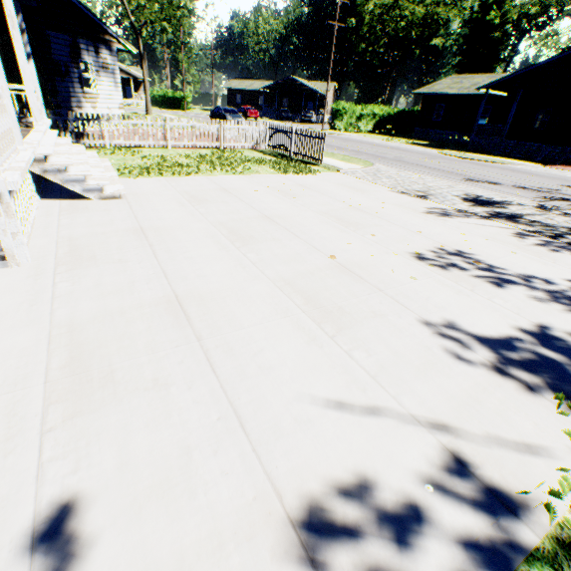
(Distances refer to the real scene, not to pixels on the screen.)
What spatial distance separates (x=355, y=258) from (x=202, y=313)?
276 centimetres

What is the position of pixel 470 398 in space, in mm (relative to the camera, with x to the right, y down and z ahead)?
(1601, 969, 2834)

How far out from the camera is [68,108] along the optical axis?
16.6m

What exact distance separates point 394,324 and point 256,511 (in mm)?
2445

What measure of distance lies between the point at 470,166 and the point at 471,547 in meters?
19.0

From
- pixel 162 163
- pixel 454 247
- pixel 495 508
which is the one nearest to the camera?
pixel 495 508

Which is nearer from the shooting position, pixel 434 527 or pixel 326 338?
pixel 434 527

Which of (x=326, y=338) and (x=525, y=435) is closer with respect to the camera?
(x=525, y=435)

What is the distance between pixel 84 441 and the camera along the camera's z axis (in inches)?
85.3

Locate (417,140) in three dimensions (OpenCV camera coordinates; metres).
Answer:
(13.91, -15.49, 33.69)

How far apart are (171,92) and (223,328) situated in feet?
218

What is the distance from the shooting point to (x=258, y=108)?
62364mm

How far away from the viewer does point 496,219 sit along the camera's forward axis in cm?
804

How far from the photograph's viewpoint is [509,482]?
2213 millimetres

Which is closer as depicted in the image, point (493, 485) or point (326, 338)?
point (493, 485)

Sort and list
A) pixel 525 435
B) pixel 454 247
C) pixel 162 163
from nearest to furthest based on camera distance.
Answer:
pixel 525 435 < pixel 454 247 < pixel 162 163

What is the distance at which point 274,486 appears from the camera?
2.04 m

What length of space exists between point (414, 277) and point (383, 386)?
242 cm

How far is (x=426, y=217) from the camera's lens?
25.3 ft

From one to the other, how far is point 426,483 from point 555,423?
4.59 feet

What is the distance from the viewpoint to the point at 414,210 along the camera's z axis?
322 inches

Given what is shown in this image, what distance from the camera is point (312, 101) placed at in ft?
193

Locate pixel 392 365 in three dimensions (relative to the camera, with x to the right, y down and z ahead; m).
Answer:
(1.02, 0.76, 3.10)
